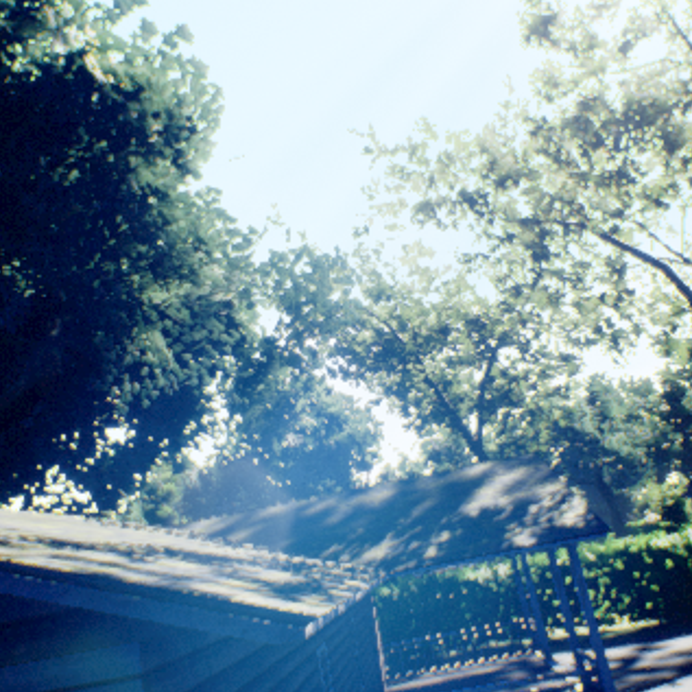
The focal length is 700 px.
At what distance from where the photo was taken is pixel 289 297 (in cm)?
2587

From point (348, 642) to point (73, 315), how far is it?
14517mm

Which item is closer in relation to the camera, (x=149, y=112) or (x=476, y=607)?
(x=149, y=112)

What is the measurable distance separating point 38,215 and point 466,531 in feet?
40.9

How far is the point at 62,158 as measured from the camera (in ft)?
63.0

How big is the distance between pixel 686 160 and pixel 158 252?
60.6ft

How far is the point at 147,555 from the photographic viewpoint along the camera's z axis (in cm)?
670

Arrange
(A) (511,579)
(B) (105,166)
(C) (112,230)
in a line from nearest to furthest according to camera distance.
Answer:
1. (C) (112,230)
2. (B) (105,166)
3. (A) (511,579)

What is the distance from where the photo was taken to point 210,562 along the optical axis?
7.26 metres

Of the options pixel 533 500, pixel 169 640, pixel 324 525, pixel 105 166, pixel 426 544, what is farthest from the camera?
pixel 105 166

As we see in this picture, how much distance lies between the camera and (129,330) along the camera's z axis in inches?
739

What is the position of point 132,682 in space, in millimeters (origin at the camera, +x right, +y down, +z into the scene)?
(-1432, 2240, 4627)

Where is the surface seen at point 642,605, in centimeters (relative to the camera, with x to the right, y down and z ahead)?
(1025, 898, 2423)

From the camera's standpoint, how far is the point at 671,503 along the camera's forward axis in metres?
35.9

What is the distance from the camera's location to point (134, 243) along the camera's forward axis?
19592mm

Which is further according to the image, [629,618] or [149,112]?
[629,618]

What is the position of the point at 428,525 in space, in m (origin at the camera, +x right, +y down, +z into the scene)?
(1.84, 4.00, 15.65)

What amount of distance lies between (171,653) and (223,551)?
515 cm

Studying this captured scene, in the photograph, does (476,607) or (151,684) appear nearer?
(151,684)

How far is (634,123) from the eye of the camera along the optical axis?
2592 cm

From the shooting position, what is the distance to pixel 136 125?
18.9 meters

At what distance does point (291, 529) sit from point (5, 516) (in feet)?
27.3

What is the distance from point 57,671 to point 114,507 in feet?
70.1
